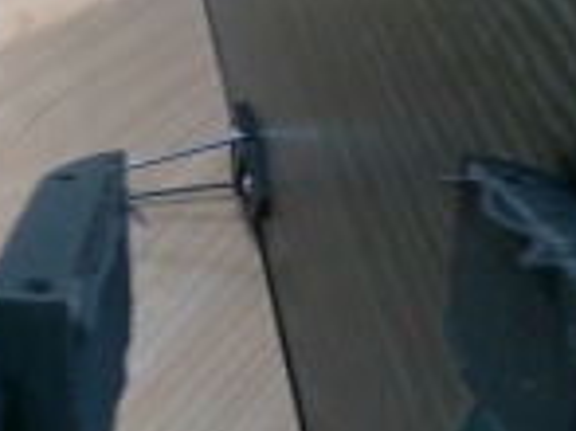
Q: Which is further into the scene, pixel 362,103 or pixel 146,72?
A: Pixel 146,72
Q: Checking: how far is pixel 225,378 from my camera right now? Use cm.
A: 26.8 cm
Q: Estimate depth: pixel 291,123. Use cm.
A: 25.1 cm
Q: Taking pixel 17,280 as the closer one, how much farther is pixel 268,88? Use cm.
A: 20.4 cm
Q: Tell me the distance between the camera and pixel 268,41. Use cm.
A: 27.5 cm
Q: How long would a straight line from pixel 225,378 to pixel 291,123 be? Use cm.
A: 8.3 cm
Q: How far is pixel 17,280 to pixel 268,41? Use cm.
A: 21.0 cm
Q: How far do you reckon pixel 268,88 is from pixel 362,103? Use cm.
A: 9.3 cm
